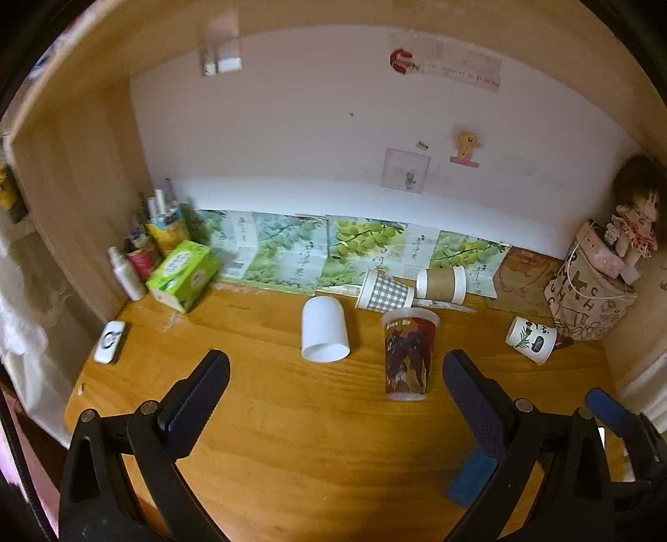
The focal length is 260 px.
Operator: What depth does the camera see the surface at [354, 335] at? I need it in centimetres.
Robot: 39.5
Operator: Please tell me the depth of the surface at [372, 238] as seen from the camera. I need it in centimetres.
Robot: 47.4
Operator: Can you tell me which is farther away, the surface at [291, 234] or the surface at [475, 348]?
Robot: surface at [291, 234]
Operator: The surface at [407, 269] is how far from the camera? I need it in centimetres.
Robot: 49.7
